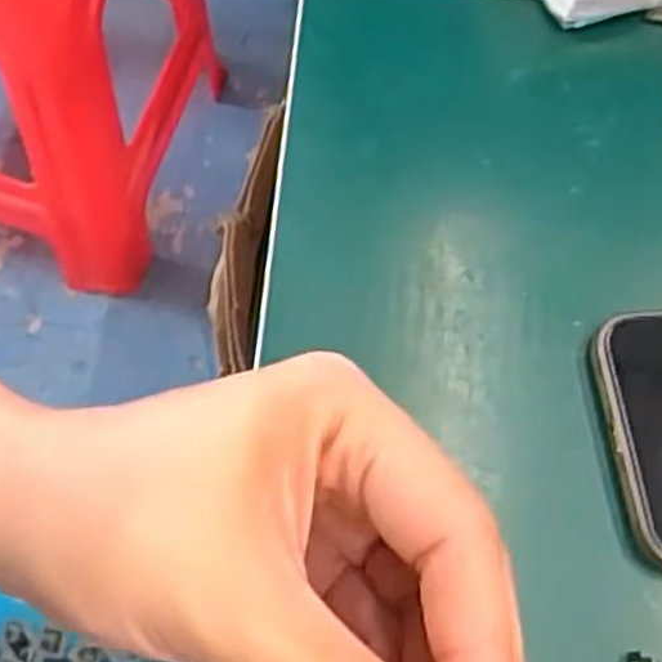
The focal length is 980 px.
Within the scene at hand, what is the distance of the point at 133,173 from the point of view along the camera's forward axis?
0.989m

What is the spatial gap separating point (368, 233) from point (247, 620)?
169mm

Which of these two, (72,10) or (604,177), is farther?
(72,10)

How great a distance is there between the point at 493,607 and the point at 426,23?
0.247 m

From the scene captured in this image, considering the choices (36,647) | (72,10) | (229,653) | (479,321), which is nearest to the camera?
(229,653)

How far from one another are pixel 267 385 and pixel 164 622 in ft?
0.160

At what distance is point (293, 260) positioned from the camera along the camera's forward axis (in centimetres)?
32.5

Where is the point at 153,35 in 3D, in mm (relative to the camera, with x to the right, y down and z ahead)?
(-222, -370, 1184)

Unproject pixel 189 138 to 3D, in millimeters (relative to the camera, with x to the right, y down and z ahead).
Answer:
(-171, -234, 1162)

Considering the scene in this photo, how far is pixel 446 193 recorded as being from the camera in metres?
0.338

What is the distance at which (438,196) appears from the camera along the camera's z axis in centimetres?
33.7

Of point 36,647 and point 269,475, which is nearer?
point 269,475

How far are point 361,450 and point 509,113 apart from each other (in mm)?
198

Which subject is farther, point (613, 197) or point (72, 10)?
point (72, 10)

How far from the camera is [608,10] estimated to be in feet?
1.187

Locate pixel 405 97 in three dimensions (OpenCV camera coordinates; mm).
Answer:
(27, -85, 348)

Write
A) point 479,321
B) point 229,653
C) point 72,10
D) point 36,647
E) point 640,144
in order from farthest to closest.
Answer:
point 72,10
point 36,647
point 640,144
point 479,321
point 229,653

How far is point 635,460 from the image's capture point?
0.993 feet

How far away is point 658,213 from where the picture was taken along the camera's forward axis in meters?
0.346

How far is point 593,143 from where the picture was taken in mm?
352

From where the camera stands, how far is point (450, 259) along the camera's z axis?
0.328 meters

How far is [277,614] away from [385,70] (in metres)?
0.225

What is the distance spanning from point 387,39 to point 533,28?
59 mm
